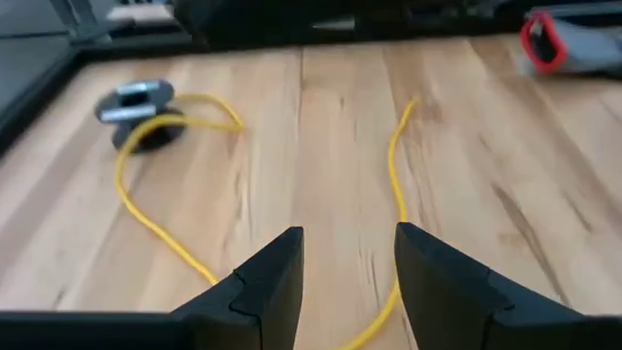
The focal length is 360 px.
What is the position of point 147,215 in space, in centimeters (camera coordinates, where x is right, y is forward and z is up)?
(-12.0, 27.0, -3.0)

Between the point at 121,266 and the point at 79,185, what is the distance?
10.2 centimetres

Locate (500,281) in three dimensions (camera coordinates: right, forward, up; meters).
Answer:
(0.036, 0.067, -0.020)

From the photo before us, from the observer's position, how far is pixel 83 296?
0.228 m

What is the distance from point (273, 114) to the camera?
342mm

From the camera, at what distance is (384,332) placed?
195 mm

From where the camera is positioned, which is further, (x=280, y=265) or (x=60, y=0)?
(x=60, y=0)

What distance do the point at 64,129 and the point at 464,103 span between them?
383mm

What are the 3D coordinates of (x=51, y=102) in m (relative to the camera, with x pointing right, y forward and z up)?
(-0.279, 0.395, 0.078)

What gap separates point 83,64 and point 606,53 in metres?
0.563

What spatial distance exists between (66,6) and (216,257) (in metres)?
2.481

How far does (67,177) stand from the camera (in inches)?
12.13

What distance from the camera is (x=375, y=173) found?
27.8 centimetres

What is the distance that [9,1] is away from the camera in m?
2.962

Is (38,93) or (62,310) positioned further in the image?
(38,93)

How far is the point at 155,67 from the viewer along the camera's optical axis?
16.93 inches

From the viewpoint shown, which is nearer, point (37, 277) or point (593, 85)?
point (37, 277)

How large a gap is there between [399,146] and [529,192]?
100 millimetres

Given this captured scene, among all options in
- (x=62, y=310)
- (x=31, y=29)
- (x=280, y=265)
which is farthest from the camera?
(x=31, y=29)

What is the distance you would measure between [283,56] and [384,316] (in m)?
0.316

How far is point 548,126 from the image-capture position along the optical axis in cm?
29.6

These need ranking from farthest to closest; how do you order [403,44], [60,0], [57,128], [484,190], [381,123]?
1. [60,0]
2. [403,44]
3. [57,128]
4. [381,123]
5. [484,190]

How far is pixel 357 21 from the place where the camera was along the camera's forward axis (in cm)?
41.3
